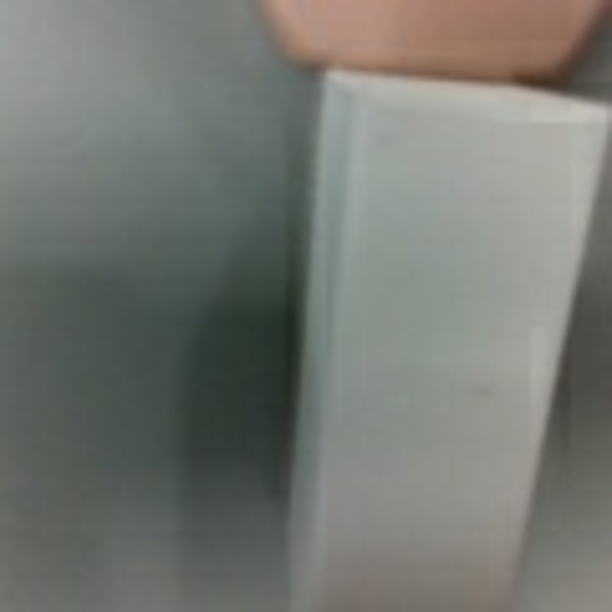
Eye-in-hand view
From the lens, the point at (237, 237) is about 4.1 in away.
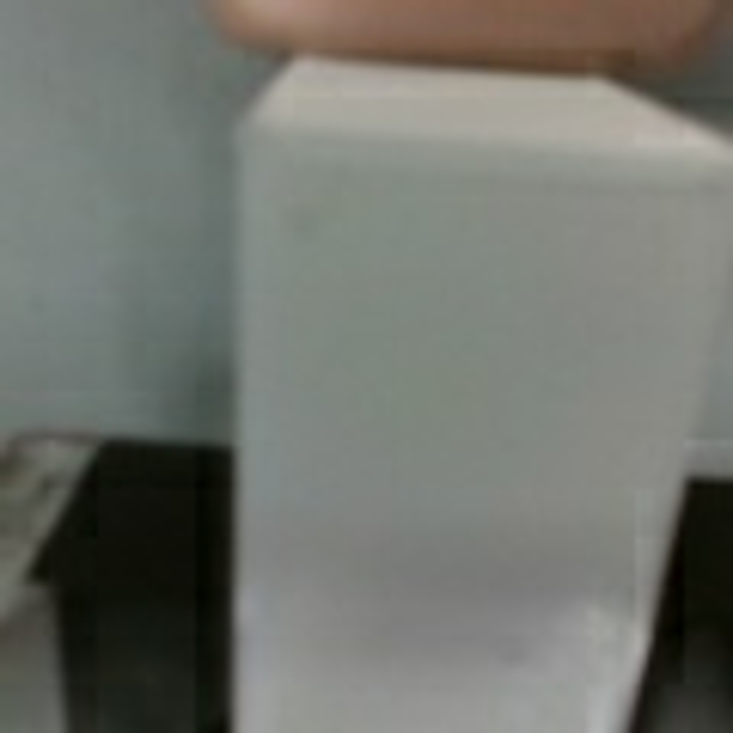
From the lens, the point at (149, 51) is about 2.9 in away.
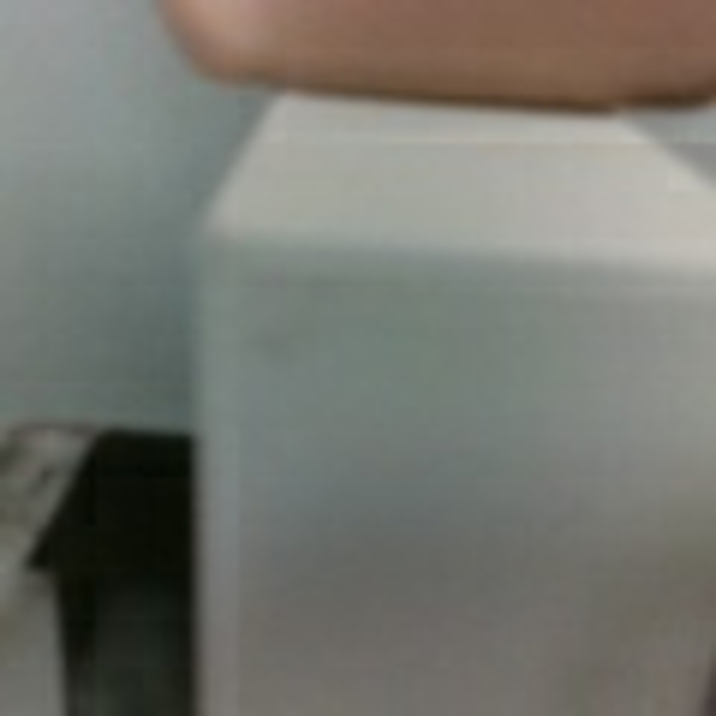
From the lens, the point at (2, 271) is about 5.0 in away.
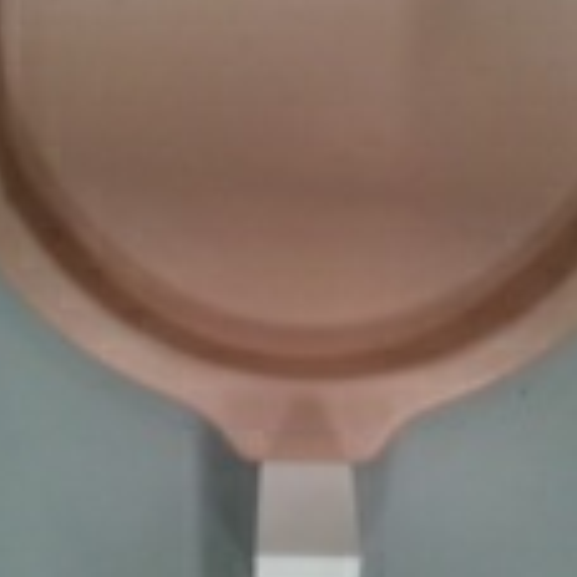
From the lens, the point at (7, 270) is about 6.0 in away.
